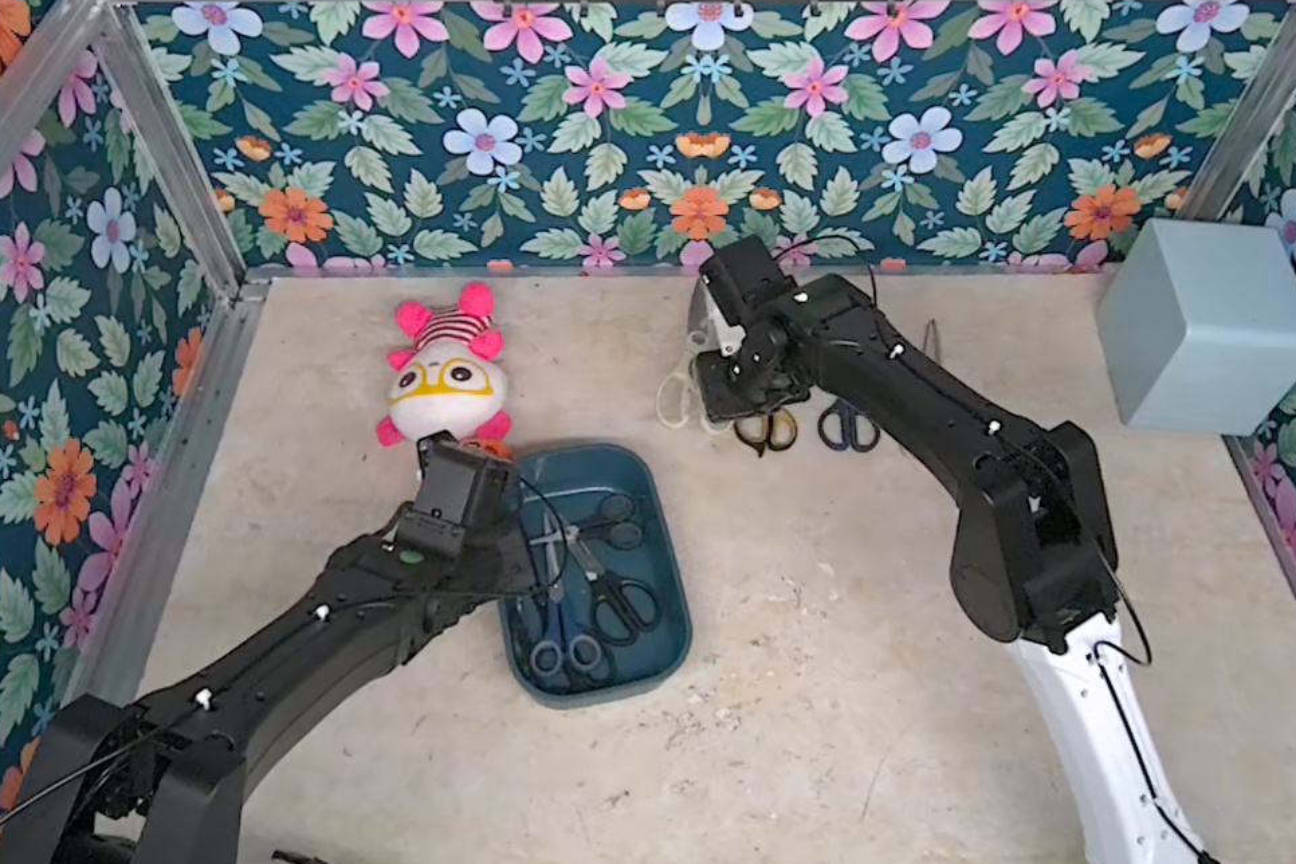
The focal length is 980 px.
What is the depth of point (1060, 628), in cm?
64.9
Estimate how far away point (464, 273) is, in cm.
125.8
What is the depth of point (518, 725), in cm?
88.0
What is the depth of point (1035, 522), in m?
0.66
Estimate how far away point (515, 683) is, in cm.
83.4
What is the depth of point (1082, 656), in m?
0.64
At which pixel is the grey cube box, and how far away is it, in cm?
(1205, 326), 96.7 cm
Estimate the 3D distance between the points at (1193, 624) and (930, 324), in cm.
41.9
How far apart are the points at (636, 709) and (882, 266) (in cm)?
65.7
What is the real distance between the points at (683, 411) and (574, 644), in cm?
25.5
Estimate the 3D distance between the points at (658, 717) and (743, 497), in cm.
25.2
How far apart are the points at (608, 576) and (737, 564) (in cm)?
13.2
